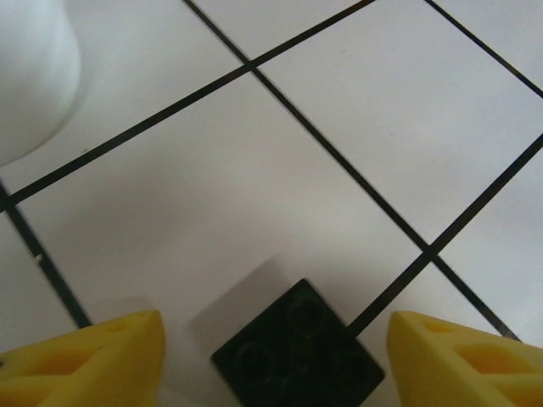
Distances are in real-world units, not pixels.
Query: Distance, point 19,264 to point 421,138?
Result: about 14.7 cm
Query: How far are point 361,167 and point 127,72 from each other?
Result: about 9.7 cm
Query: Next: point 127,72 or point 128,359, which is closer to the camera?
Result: point 128,359
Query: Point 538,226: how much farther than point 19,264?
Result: about 2.4 cm
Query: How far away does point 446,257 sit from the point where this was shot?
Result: about 11.6 cm
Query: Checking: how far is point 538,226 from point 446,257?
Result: about 4.1 cm
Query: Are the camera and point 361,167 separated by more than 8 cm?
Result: yes
